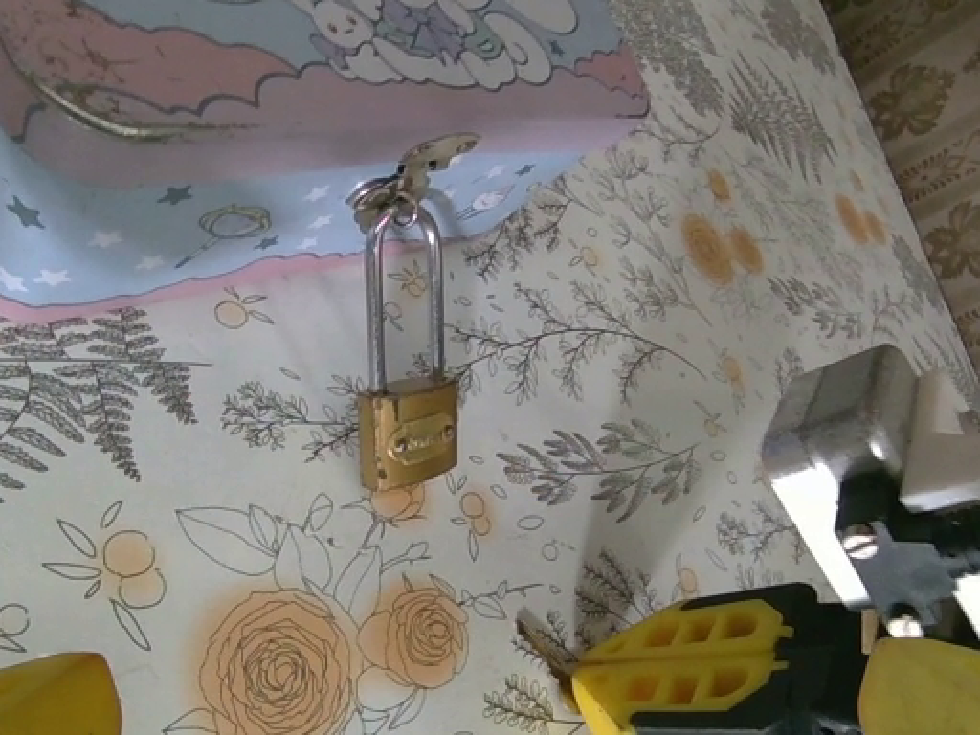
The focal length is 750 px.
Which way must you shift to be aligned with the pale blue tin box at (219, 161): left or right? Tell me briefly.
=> Hmm, left.
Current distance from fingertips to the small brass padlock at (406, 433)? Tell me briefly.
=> Distance is 0.107 meters.
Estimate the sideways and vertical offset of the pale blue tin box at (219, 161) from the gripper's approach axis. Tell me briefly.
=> Shift 0.046 meters left and 0.055 meters up.
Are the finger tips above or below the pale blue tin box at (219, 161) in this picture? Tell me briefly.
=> In the picture, the finger tips are below the pale blue tin box at (219, 161).
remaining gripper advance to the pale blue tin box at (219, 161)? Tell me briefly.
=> 0.064 meters from the fingertips.
